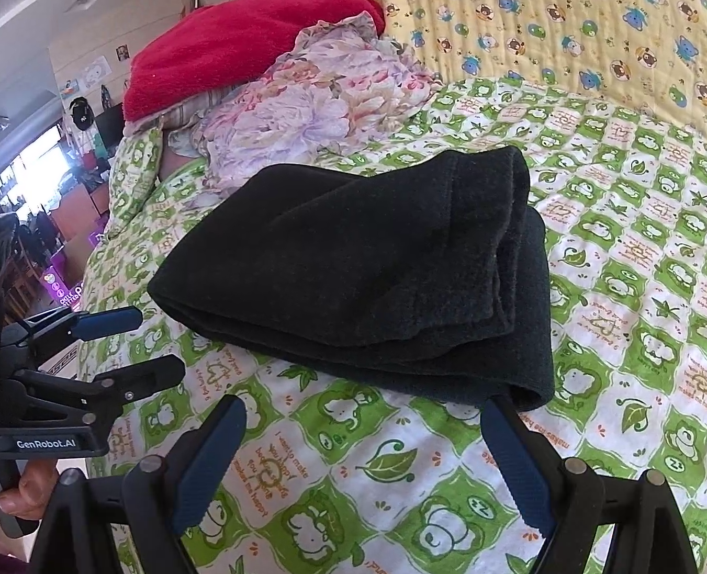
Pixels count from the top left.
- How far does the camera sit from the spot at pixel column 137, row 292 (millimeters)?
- 280 mm
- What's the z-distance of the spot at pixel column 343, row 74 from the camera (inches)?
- 16.9 in
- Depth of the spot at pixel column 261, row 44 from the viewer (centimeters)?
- 40.4 cm
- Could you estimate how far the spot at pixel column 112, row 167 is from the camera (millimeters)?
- 491 mm
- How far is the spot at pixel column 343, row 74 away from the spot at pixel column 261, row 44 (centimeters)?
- 15.2 cm
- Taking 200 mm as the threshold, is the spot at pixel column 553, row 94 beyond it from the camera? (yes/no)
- yes
